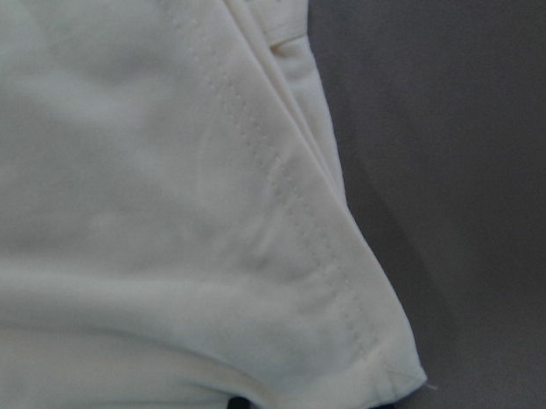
Tell me the distance from the camera to the spot at pixel column 125, row 62. (in centimetres) Answer in a sentence. -> The spot at pixel column 125, row 62 is at a depth of 13.7 centimeters.
Say the depth of the spot at pixel column 160, row 307. (in centimetres) Answer in a sentence. -> Judging by eye, the spot at pixel column 160, row 307 is 12.9 centimeters from the camera.
How far from the spot at pixel column 125, row 62 is the spot at pixel column 114, row 244 (centimetres)? Answer in a sentence. -> Taking depth into account, the spot at pixel column 114, row 244 and the spot at pixel column 125, row 62 are 6.2 centimeters apart.
Range to the spot at pixel column 137, row 370 (centimetres)? Answer in a sentence. -> The camera's distance to the spot at pixel column 137, row 370 comes out to 13.4 centimeters.
How far apart, point to point, are the spot at pixel column 47, row 329 and the spot at pixel column 137, row 370 (centimetres)? Answer in a sentence. -> The spot at pixel column 47, row 329 and the spot at pixel column 137, row 370 sit about 3.4 centimeters from each other.
